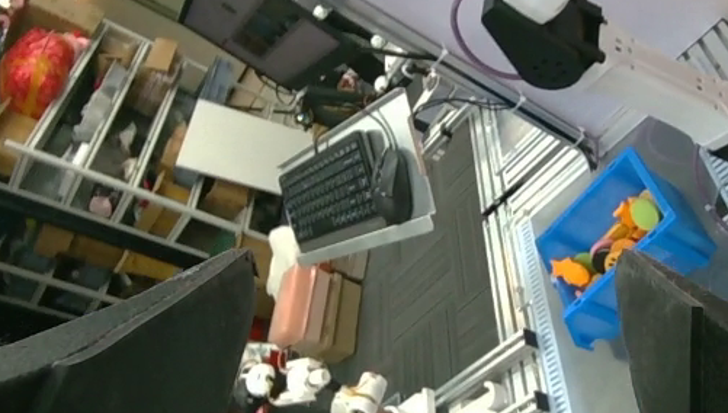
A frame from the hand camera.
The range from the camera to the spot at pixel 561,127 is 101.5cm.
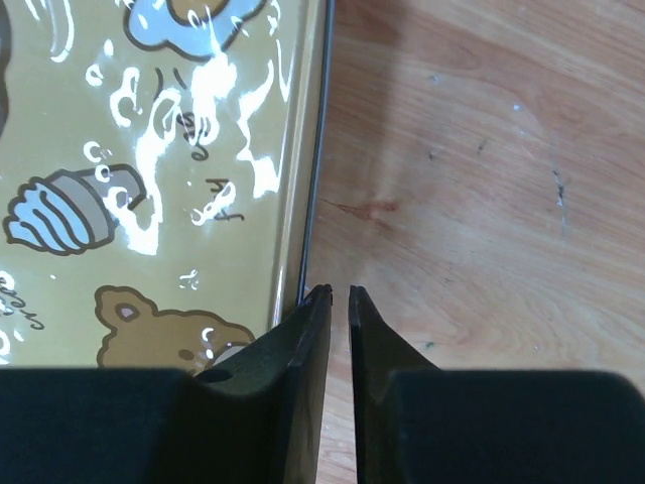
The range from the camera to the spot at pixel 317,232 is 17.4cm.
